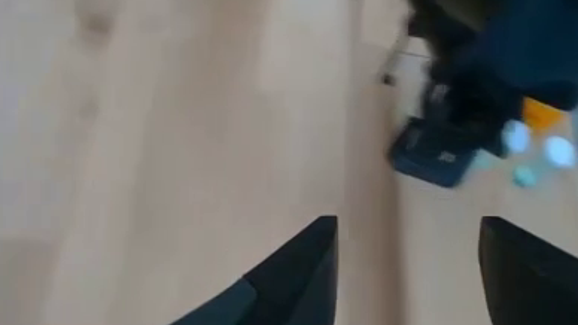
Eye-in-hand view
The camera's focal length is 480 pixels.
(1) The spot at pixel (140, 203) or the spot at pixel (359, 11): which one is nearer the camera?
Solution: spot at pixel (140, 203)
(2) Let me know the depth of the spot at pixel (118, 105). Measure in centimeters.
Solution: 46.8
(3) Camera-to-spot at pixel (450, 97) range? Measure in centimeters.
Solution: 30.2
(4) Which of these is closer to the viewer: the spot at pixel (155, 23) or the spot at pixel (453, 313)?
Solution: spot at pixel (453, 313)
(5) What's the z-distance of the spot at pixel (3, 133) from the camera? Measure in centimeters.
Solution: 44.4
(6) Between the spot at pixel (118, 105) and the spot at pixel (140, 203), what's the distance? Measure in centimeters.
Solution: 9.9
